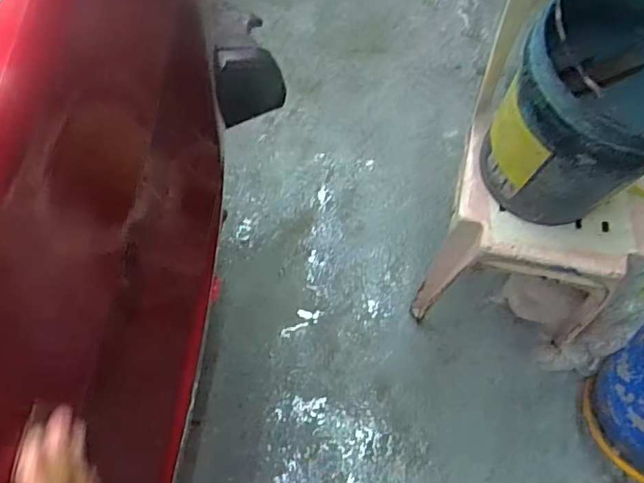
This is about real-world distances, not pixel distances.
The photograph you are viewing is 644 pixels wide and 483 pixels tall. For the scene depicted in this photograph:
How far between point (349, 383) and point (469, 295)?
0.403 metres

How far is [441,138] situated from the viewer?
179.1 centimetres

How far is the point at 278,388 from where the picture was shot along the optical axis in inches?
52.79

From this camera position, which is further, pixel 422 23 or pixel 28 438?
pixel 422 23

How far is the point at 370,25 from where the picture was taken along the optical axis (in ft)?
6.815

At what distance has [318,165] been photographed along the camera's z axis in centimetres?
168.3

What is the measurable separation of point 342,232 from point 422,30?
0.960 m

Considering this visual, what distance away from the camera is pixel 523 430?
1319mm

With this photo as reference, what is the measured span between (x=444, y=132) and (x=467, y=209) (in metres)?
0.746

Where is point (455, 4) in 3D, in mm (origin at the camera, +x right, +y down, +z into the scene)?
(495, -873, 2093)

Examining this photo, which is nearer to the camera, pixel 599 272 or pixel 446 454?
pixel 599 272

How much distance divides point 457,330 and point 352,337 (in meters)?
0.290

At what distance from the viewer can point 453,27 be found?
6.761ft

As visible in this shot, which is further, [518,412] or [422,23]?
[422,23]

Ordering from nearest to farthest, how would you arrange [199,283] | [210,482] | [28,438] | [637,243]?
1. [28,438]
2. [199,283]
3. [637,243]
4. [210,482]

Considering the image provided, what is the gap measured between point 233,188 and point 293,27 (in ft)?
2.476

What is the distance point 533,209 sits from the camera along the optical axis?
1072mm

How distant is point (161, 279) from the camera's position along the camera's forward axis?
2.128 feet

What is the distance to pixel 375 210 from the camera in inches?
64.06

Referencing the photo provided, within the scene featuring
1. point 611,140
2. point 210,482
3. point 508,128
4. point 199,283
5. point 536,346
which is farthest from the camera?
point 536,346

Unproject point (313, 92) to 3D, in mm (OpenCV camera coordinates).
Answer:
(-30, -500, 1878)

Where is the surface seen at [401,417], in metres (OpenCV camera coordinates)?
(0.199, 0.442, 1.318)

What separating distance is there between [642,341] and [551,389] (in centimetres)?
28.5
